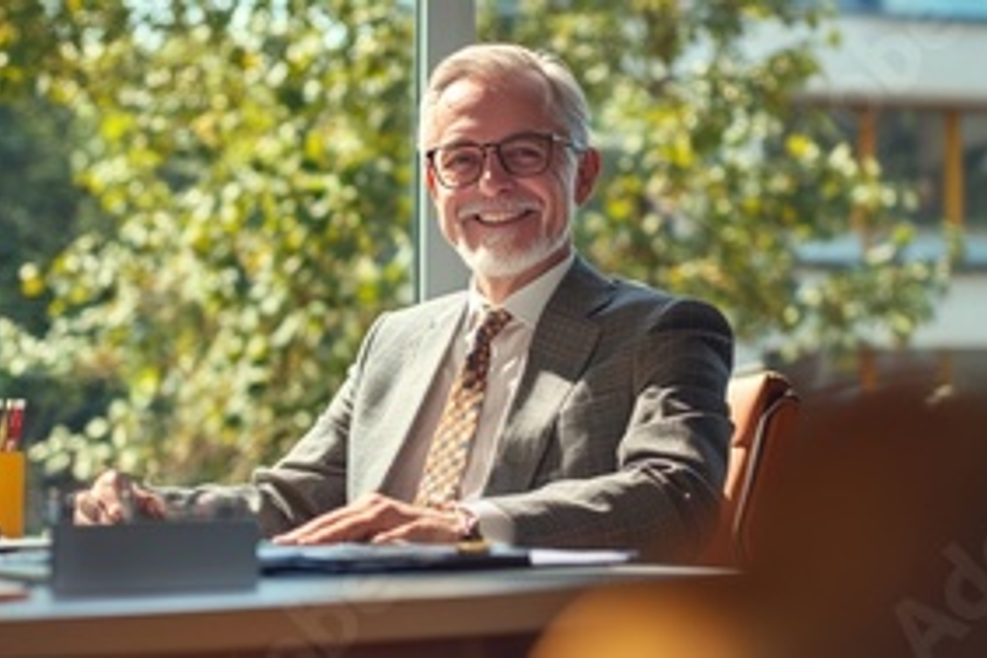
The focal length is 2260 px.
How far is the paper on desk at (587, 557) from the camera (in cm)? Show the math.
Opposite edges: (528, 557), (633, 557)
Real size ≈ 8.1 cm
Size in pixels = 633 - 528 = 105 px
Depth = focal length * real size / size in pixels = 2260 * 8.1 / 105 = 174.3 cm
